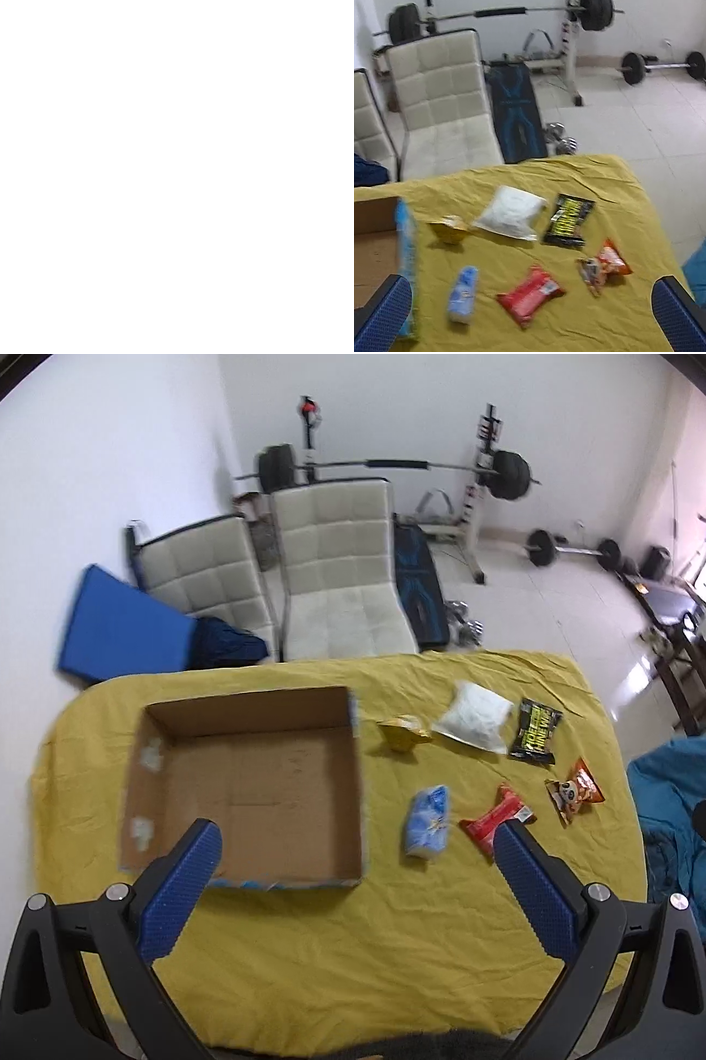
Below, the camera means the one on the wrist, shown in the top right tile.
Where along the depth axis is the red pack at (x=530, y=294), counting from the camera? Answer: 48.2 cm
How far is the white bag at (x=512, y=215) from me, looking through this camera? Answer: 56.5 cm
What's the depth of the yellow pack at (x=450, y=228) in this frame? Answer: 53.6 cm
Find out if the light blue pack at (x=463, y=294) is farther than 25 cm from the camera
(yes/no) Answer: yes
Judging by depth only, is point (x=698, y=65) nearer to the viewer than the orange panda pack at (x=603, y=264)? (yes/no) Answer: no
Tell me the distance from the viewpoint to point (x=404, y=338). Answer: 43.0 cm
